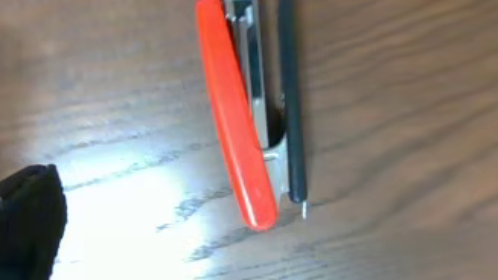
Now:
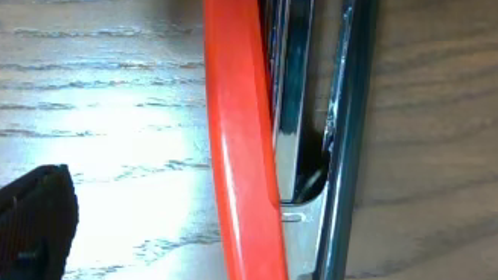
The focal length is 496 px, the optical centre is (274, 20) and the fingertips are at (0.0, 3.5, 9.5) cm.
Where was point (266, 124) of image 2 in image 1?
[245, 102]
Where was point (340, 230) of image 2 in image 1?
[299, 160]
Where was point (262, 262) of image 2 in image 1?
[256, 187]
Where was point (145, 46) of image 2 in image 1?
[168, 76]
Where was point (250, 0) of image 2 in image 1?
[224, 33]
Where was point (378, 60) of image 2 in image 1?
[304, 59]
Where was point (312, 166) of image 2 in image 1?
[278, 131]
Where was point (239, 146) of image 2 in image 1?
[231, 116]
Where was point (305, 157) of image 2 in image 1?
[272, 126]
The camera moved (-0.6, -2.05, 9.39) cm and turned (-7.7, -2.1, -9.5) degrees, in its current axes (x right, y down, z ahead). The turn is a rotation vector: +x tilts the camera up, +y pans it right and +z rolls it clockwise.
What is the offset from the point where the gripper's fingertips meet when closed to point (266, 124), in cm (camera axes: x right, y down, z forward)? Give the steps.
Match in image 1: (245, 102)
Lens distortion: small
Without the rotation = (245, 102) rotated by (7.7, 2.1, 9.5) degrees = (256, 31)
Disparity in y = 31 − 124 = -93 px
Pixels from centre = 31 − 20 = 11 px
Depth = (focal length × move down − pixels from centre × move ahead) ÷ disparity = (496 × (-2.05) − 11 × 9.39) ÷ (-93) = (-1016.8 − 103.29) ÷ (-93) = -1120.09 ÷ (-93) = 12.0 cm
Right of the camera = (x − centre x) × depth ÷ focal length = (266 − 274) × 12.0 ÷ 496 = -0.2 cm
Down from the camera = (y − centre y) × depth ÷ focal length = (124 − 20) × 12.0 ÷ 496 = 2.5 cm
Offset = (right, down, depth) − fingertips = (-0.2, 2.5, 12.0) − (0.0, 3.5, 9.5) = (-0.2, -1.0, 2.5) cm
Between the fingers? no
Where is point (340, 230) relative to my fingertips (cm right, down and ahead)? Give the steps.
Match in image 1: (299, 160)
Lens distortion: small
Without the rotation = (299, 160) rotated by (7.7, 2.1, 9.5) degrees = (299, 94)
Disparity in y = 94 − 230 = -136 px
Pixels from centre = 94 − 20 = 74 px
Depth = (focal length × move down − pixels from centre × move ahead) ÷ disparity = (496 × (-2.05) − 74 × 9.39) ÷ (-136) = (-1016.8 − 694.86) ÷ (-136) = -1711.66 ÷ (-136) = 12.6 cm
Right of the camera = (x − centre x) × depth ÷ focal length = (340 − 274) × 12.6 ÷ 496 = 1.7 cm
Down from the camera = (y − centre y) × depth ÷ focal length = (230 − 20) × 12.6 ÷ 496 = 5.3 cm
Offset = (right, down, depth) − fingertips = (1.7, 5.3, 12.6) − (0.0, 3.5, 9.5) = (1.7, 1.8, 3.1) cm
Between the fingers? no
